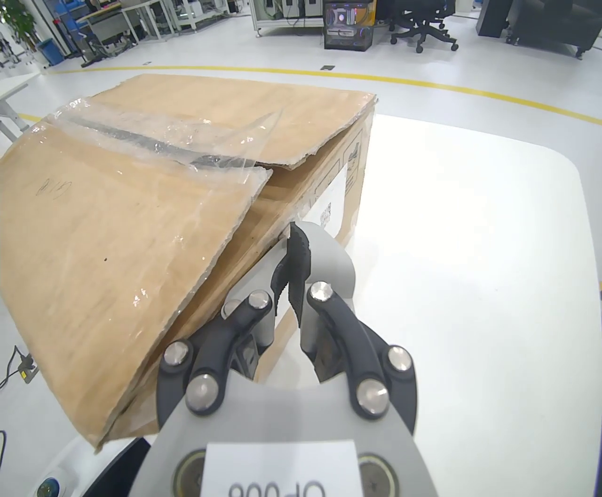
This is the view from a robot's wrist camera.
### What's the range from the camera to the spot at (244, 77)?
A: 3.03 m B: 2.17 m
B

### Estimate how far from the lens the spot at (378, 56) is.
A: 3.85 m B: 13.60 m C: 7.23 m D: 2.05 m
D

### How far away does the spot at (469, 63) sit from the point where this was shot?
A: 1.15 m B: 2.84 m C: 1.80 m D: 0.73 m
C

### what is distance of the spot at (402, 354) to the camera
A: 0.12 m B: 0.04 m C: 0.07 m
C

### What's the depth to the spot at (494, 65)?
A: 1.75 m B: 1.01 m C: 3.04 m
A

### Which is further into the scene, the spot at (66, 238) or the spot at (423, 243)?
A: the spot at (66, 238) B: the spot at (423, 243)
B

